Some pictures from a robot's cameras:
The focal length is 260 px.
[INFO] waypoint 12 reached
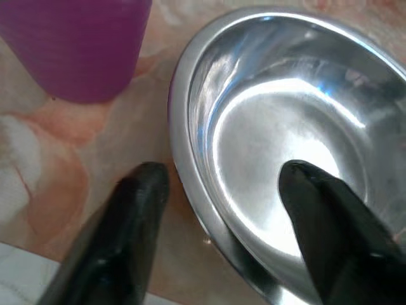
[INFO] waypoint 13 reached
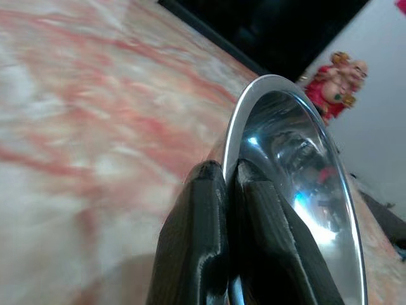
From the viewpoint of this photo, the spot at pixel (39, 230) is 0.152 m away.
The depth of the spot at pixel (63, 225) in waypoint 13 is 0.162 m.
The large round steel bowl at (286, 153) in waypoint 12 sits 0.167 m from the camera.
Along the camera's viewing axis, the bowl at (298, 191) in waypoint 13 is 0.200 m out.
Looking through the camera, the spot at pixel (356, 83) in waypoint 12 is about 0.181 m away.
